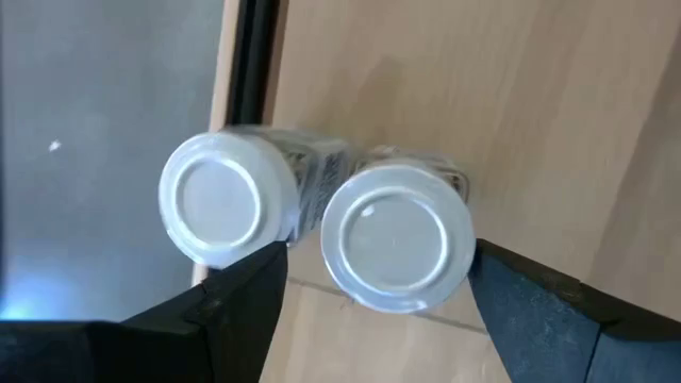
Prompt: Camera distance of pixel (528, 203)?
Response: In this image, the depth of pixel (528, 203) is roughly 18.9 cm.

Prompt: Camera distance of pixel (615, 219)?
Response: In this image, the depth of pixel (615, 219) is roughly 22.1 cm.

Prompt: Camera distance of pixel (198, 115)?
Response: In this image, the depth of pixel (198, 115) is roughly 27.5 cm.

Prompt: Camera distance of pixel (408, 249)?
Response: In this image, the depth of pixel (408, 249) is roughly 9.8 cm.

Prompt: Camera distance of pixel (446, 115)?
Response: In this image, the depth of pixel (446, 115) is roughly 19.1 cm.

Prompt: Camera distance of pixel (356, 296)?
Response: In this image, the depth of pixel (356, 296) is roughly 10.5 cm.

